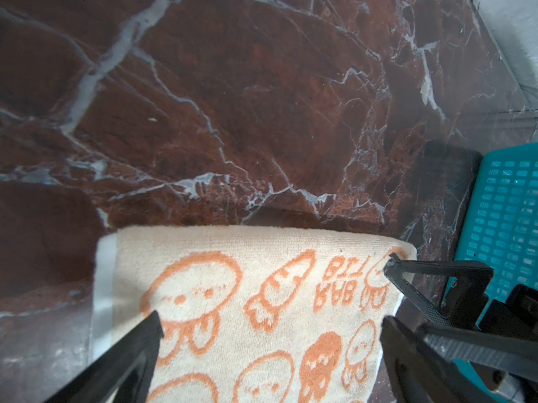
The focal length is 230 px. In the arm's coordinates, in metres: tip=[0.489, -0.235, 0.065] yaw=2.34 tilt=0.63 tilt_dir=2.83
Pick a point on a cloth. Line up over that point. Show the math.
Cloth: at (271, 303)
Going straight down, the gripper lands at: (226, 283)
Offset right in the image ~ 0.031 m
Offset up in the image ~ -0.024 m
Image right, in the arm's axes = (cos(yaw), sin(yaw)) = (cos(2.34), sin(2.34)) = (-0.696, 0.718)
Image up, in the arm's axes = (-sin(yaw), cos(yaw)) = (-0.718, -0.696)
Move = offset right * image right + offset up * image up = 0.031 * (-0.696, 0.718) + (-0.024) * (-0.718, -0.696) = (-0.004, 0.039) m
Goal = tip + move = (0.489, -0.235) + (-0.004, 0.039) = (0.485, -0.196) m
Distance to move = sqrt((-0.004)**2 + 0.039**2) = 0.039 m
Lined up already (within 0.02 m)? 0.039 >= 0.02, so no
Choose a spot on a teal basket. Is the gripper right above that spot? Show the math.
Teal basket: at (507, 238)
Going straight down, the gripper lands at: (226, 283)
Offset right in the image ~ 0.345 m
Offset up in the image ~ -0.026 m (measured parallel to the ground, though from here the point appears above the landing spot)
Image right, in the arm's axes = (cos(yaw), sin(yaw)) = (cos(2.34), sin(2.34)) = (-0.696, 0.718)
Image up, in the arm's axes = (-sin(yaw), cos(yaw)) = (-0.718, -0.696)
Move = offset right * image right + offset up * image up = 0.345 * (-0.696, 0.718) + (-0.026) * (-0.718, -0.696) = (-0.221, 0.266) m
Goal = tip + move = (0.489, -0.235) + (-0.221, 0.266) = (0.268, 0.031) m
Distance to move = sqrt((-0.221)**2 + 0.266**2) = 0.346 m
Lined up (within 0.02 m)? 0.346 >= 0.02, so no
